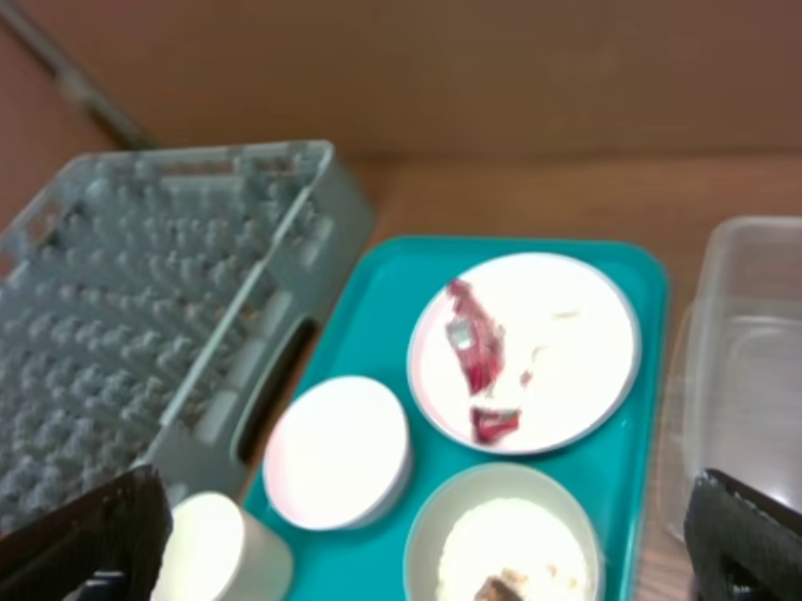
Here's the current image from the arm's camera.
> From the middle of the image, which direction, right or left, should a sideways sweep go so that it reaches the border having never met the plate located at (560, 309)?
left
> Does the plate located at (560, 309) appear somewhere other than right of the photo's centre?
no
